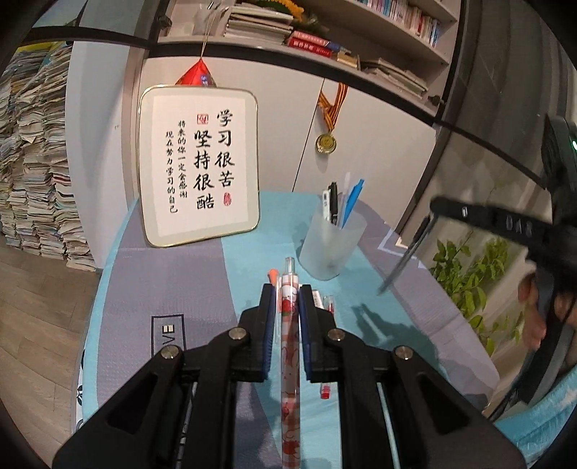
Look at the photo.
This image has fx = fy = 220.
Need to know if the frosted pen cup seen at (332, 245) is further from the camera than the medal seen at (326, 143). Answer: Nope
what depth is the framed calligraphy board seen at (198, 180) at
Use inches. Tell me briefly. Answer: Approximately 11.8 in.
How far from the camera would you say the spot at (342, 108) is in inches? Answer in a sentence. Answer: That's 22.7 in.
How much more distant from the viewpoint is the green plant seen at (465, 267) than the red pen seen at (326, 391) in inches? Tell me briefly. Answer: Roughly 17.5 in.
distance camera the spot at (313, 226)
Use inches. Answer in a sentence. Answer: It's 11.8 in away.
